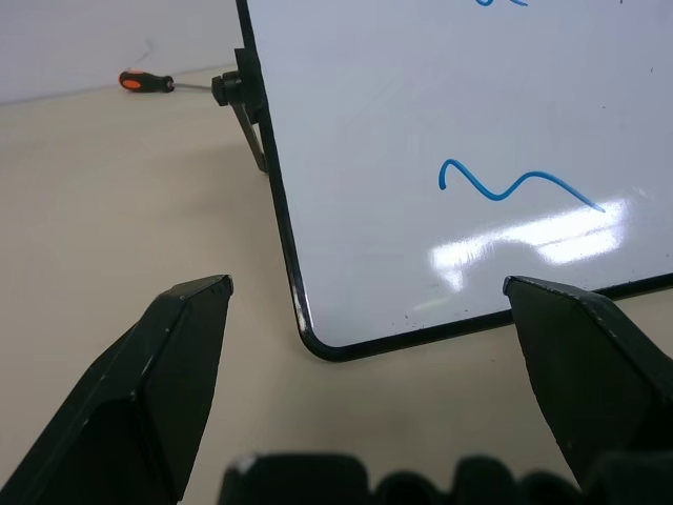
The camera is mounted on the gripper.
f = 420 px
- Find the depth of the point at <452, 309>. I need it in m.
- The camera is separated from the point at <452, 309> by 0.15 metres.
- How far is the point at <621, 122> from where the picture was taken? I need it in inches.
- The distance between the lens and the point at <621, 122> is 7 inches.
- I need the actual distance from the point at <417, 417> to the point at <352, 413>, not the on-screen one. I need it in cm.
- The vector from the point at <417, 417> to the point at <352, 413> has a length of 2 centimetres.
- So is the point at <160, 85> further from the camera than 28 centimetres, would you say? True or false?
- true
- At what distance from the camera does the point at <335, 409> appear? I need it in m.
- The estimated depth of the point at <335, 409> from the camera is 0.14 metres.
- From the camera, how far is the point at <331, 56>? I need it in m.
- The z-distance from the camera to the point at <331, 56> is 0.18 metres.
